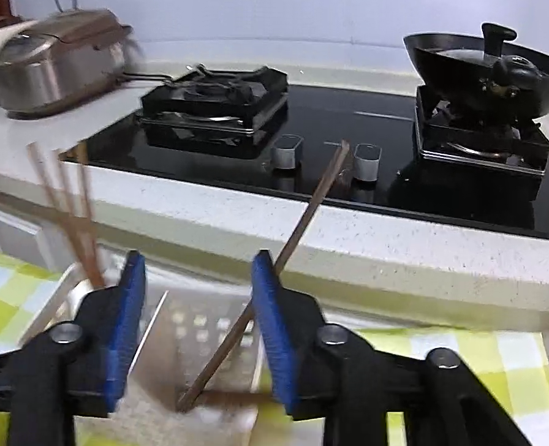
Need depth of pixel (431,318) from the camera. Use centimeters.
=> 38.7 cm
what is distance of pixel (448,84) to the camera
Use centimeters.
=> 45.6 cm
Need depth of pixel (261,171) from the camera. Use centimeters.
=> 47.9 cm
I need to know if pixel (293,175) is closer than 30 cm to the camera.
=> No
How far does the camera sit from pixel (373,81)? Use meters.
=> 0.789 m
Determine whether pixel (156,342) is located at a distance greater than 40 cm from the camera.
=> No
